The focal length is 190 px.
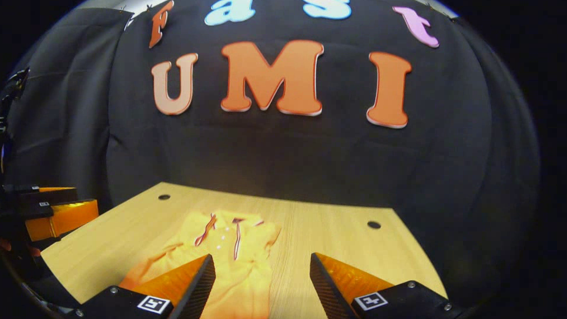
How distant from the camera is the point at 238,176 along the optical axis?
0.73 meters

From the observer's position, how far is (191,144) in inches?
27.95

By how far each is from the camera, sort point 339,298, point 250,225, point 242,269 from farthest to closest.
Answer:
point 250,225 → point 242,269 → point 339,298

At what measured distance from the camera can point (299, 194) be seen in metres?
0.72

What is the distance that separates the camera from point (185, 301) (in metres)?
0.06

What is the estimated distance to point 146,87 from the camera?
653mm

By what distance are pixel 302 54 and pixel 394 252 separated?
72.1 centimetres

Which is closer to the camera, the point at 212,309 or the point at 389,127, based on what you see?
the point at 212,309

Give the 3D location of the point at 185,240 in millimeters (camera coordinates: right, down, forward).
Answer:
(-240, 229, 388)

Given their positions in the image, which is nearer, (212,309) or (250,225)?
(212,309)

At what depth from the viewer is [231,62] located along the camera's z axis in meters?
0.57

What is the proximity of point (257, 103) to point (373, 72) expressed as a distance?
0.42 meters

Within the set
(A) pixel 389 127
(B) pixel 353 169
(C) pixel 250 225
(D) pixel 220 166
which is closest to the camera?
(C) pixel 250 225

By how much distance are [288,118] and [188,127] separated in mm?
401

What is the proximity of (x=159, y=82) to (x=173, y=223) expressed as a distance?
67.1cm

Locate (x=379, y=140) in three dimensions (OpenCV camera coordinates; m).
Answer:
(0.336, -0.082, 0.597)

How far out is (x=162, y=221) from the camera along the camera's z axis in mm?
470

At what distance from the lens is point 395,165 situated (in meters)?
0.62

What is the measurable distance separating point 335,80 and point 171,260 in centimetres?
72.3

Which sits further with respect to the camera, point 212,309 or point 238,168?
point 238,168

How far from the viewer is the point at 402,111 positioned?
0.54 m

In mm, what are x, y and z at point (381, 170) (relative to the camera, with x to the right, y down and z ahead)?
(363, 36, 635)

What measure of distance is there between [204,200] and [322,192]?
456mm
